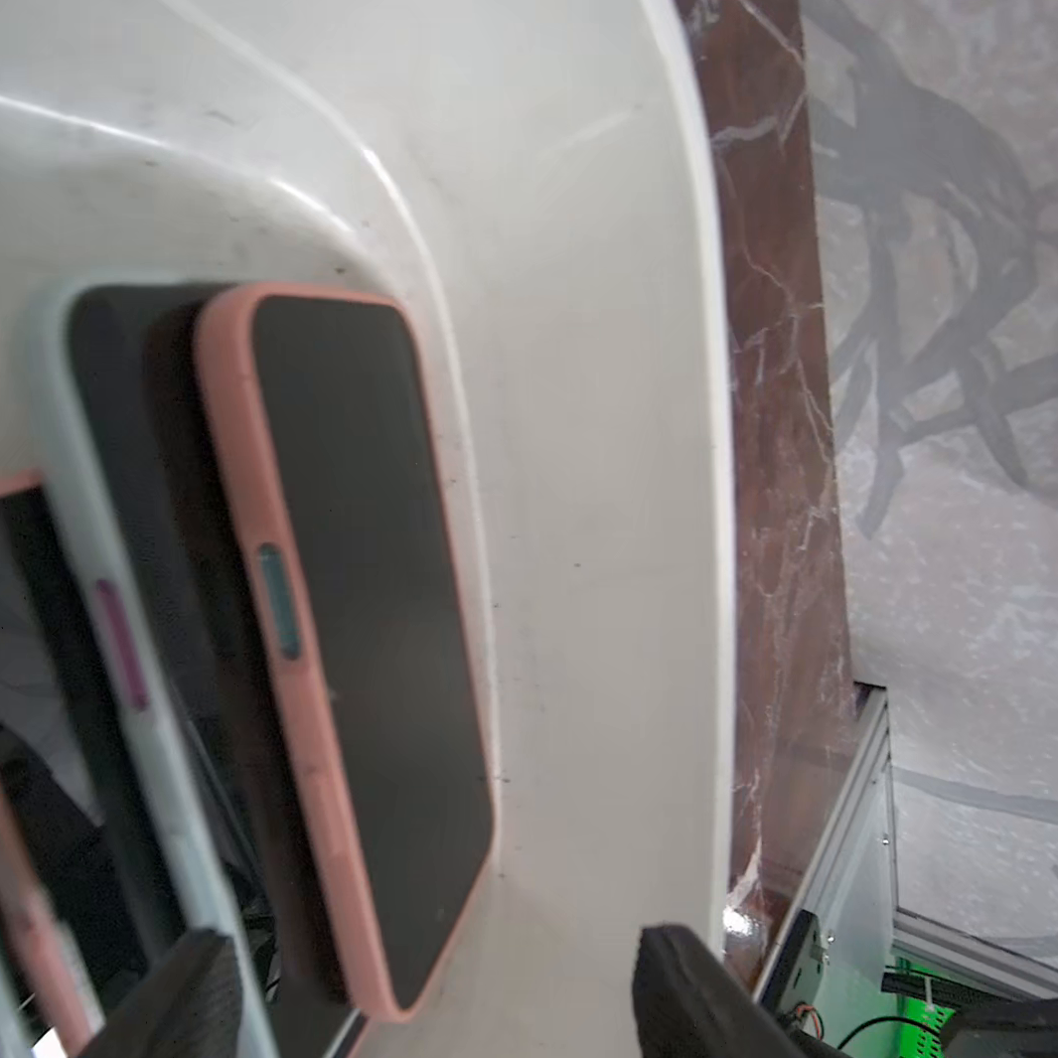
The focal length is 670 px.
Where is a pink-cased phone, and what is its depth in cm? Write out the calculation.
Position in the image: (344, 465)
Edge pixels: (286, 284), (449, 951)
Size in the image = sqrt((449 - 286)^2 + (951 - 284)^2) = 687 px
Real size: about 14.3 cm
Distance from the camera = focal length * real size / size in the image = 670 * 14.3 / 687 = 13.9 cm
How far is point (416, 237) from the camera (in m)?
0.162
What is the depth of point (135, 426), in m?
0.104
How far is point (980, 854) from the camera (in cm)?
62.6
